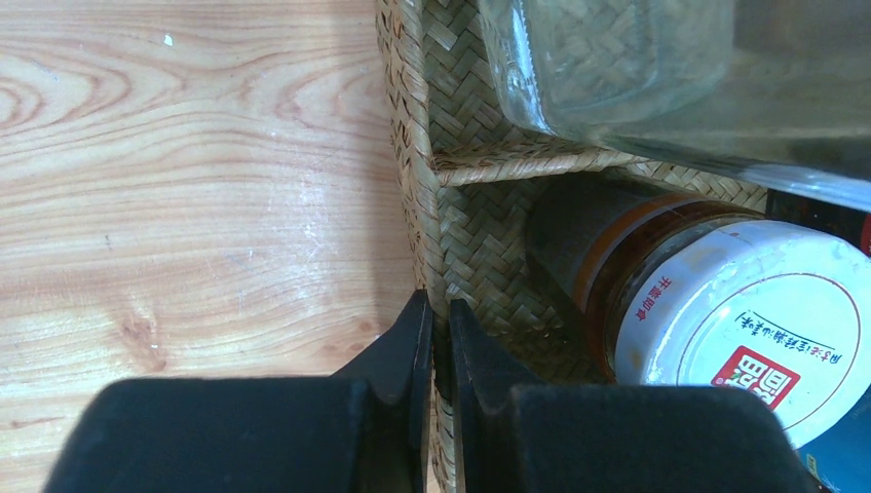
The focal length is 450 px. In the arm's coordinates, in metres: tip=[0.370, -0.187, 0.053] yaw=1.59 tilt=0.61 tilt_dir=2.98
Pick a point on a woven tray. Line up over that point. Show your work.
Woven tray: pixel (479, 164)
Going straight down, the gripper lands at: (431, 270)
Error right in the image ≈ 0.007 m
Error up in the image ≈ 0.049 m
Image right, in the arm's axes = (cos(yaw), sin(yaw)) = (cos(1.59), sin(1.59)) = (-0.019, 1.000)
Image up, in the arm's axes = (-sin(yaw), cos(yaw)) = (-1.000, -0.019)
Move = error right × image right + error up × image up = 0.007 × (-0.019, 1.000) + 0.049 × (-1.000, -0.019) = (-0.049, 0.006) m
New position = tip + move = (0.370, -0.187) + (-0.049, 0.006) = (0.321, -0.181) m
Distance to move = √((-0.049)² + 0.006²) = 0.049 m
Lined up to begin with (within 0.02 m)? 0.049 ≥ 0.02, so no
